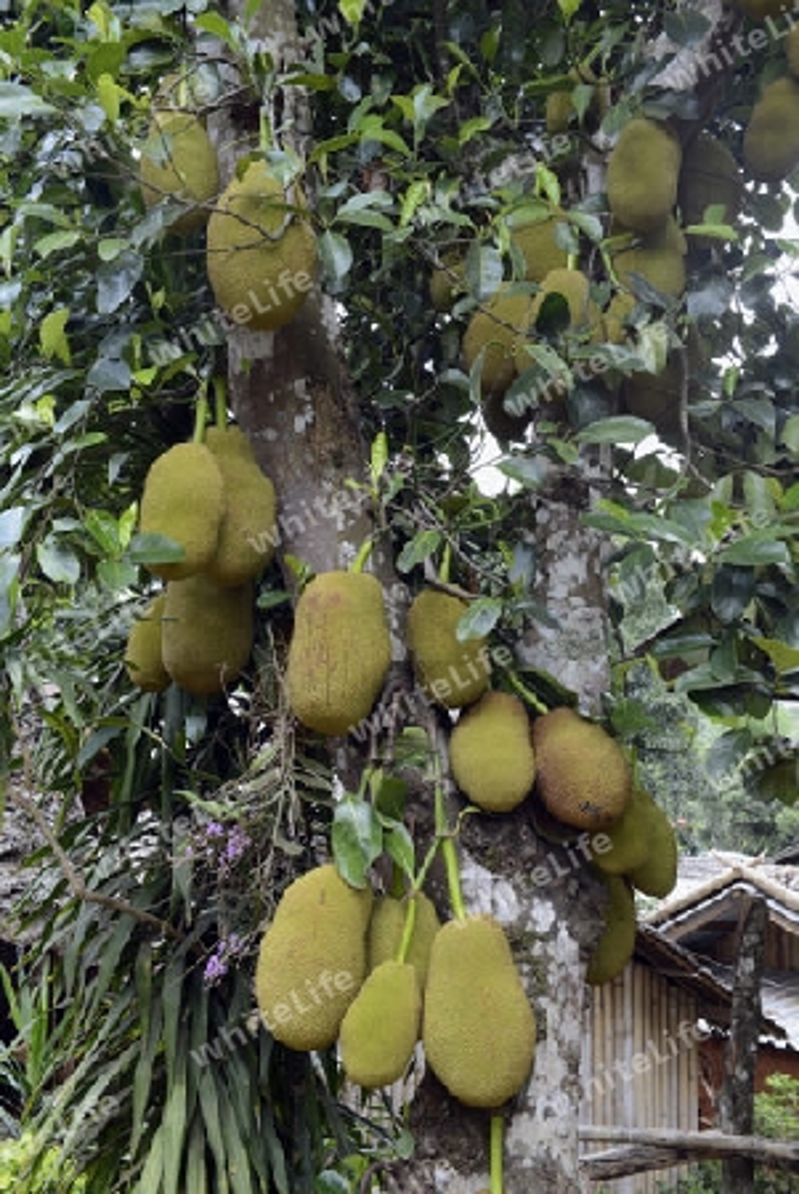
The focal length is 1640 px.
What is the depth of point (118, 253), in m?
3.139
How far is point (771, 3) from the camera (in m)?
3.361
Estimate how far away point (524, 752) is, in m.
3.108
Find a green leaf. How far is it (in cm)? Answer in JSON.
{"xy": [354, 839], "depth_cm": 297.5}
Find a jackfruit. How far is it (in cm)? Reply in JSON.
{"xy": [476, 1014], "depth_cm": 283.7}
